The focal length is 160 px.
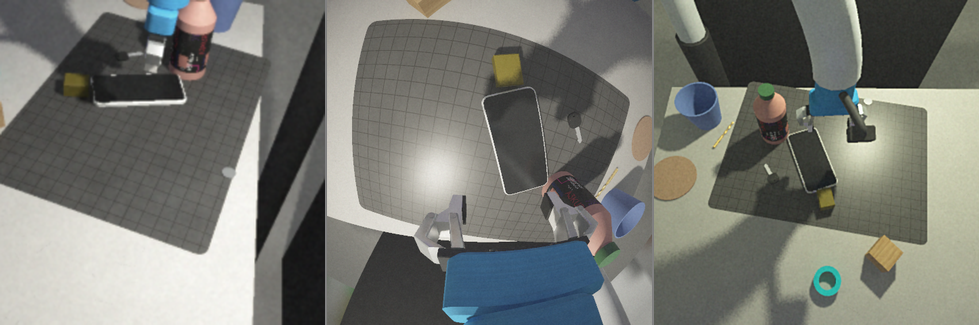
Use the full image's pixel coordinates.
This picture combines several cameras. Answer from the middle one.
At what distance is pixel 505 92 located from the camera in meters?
0.191

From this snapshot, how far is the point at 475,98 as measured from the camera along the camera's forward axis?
0.198m

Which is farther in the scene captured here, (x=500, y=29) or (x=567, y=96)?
(x=567, y=96)

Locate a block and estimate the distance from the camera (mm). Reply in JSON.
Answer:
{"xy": [507, 70], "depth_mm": 165}

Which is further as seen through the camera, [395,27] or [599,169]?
[599,169]

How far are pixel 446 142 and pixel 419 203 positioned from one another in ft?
0.395

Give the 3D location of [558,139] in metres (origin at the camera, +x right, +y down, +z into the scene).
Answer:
(0.104, -0.034, 0.230)

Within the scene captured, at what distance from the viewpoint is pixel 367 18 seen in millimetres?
125

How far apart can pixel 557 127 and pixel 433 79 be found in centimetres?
18.5

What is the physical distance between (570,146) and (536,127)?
0.074 m

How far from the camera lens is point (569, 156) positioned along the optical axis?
24.3 centimetres

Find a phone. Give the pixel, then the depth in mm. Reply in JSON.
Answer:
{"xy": [517, 139], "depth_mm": 216}

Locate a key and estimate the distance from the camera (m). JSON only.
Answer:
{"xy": [575, 123], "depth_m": 0.219}

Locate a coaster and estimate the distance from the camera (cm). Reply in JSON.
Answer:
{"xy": [643, 138], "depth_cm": 24.1}

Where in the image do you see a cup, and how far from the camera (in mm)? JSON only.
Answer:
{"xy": [620, 210], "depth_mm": 231}

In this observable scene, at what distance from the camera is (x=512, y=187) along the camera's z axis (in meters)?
0.245

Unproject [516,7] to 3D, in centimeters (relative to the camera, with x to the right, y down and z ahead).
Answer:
(4.3, -21.2, 15.0)

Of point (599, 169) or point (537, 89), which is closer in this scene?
point (537, 89)

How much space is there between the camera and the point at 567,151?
0.240 meters

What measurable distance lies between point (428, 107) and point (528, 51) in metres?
0.154

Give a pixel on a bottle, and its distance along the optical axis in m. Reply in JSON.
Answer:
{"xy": [586, 199], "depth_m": 0.178}

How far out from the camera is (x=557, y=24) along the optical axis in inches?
6.37

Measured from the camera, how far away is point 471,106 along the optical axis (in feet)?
0.661
